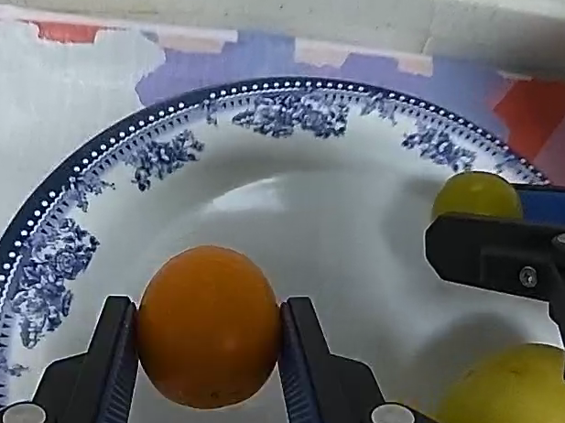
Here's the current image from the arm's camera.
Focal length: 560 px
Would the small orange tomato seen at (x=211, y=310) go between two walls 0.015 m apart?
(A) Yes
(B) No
B
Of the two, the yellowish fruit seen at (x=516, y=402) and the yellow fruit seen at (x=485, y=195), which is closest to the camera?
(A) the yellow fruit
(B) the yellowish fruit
B
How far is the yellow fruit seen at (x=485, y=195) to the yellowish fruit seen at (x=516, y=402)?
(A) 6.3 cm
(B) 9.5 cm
A
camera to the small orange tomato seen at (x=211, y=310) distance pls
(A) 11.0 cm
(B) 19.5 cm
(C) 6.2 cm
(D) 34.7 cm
A
